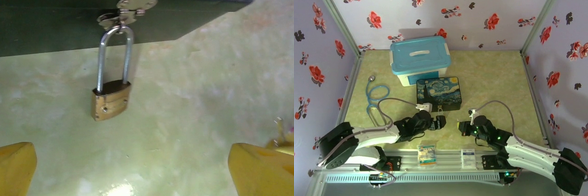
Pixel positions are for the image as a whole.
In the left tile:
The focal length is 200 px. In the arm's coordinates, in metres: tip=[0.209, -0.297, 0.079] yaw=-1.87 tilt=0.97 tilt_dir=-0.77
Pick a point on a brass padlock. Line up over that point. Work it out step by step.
Brass padlock: pixel (111, 103)
Going straight down, the gripper lands at: (82, 140)
Offset right in the picture ≈ 0.012 m
Offset up in the picture ≈ 0.026 m
Picture right, in the arm's axes = (cos(yaw), sin(yaw)) = (cos(-1.87), sin(-1.87)) = (-0.295, -0.956)
Picture up, in the arm's axes = (-sin(yaw), cos(yaw)) = (0.956, -0.295)
Move = offset right * picture right + offset up * picture up = 0.012 * (-0.295, -0.956) + 0.026 * (0.956, -0.295) = (0.021, -0.019) m
Target = tip + move = (0.209, -0.297) + (0.021, -0.019) = (0.230, -0.316) m
Distance to move = sqrt(0.021^2 + (-0.019)^2) = 0.028 m
Lined up before moving (within 0.02 m)? 0.028 >= 0.02, so no
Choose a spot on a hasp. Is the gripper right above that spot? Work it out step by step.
Hasp: pixel (129, 7)
Going straight down, the gripper lands at: (82, 140)
Offset right in the picture ≈ -0.008 m, ignoring height (the point only appears right of the landing spot because of the viewpoint)
Offset up in the picture ≈ 0.064 m
Picture right, in the arm's axes = (cos(yaw), sin(yaw)) = (cos(-1.87), sin(-1.87)) = (-0.295, -0.956)
Picture up, in the arm's axes = (-sin(yaw), cos(yaw)) = (0.956, -0.295)
Move = offset right * picture right + offset up * picture up = -0.008 * (-0.295, -0.956) + 0.064 * (0.956, -0.295) = (0.064, -0.011) m
Target = tip + move = (0.209, -0.297) + (0.064, -0.011) = (0.273, -0.308) m
Distance to move = sqrt(0.064^2 + (-0.011)^2) = 0.065 m
Lined up (within 0.02 m)? 0.065 >= 0.02, so no
